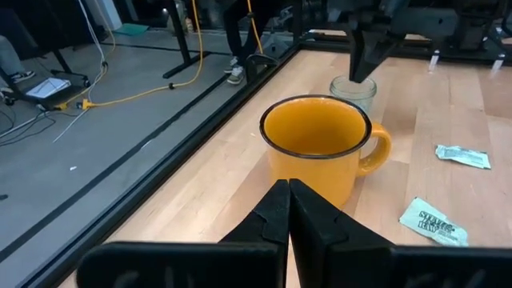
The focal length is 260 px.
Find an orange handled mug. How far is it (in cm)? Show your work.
Position in the image: (321, 148)
Edges: (261, 119), (376, 169)
Size in pixels = √((376 − 261)² + (169 − 119)²) = 125 px
Actual size ≈ 15.0 cm
Distance = focal length × actual size / size in pixels = 260 × 15.0 / 125 = 31.2 cm
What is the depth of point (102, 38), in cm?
442.8
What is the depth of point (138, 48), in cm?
389.8
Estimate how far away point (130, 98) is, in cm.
260.7
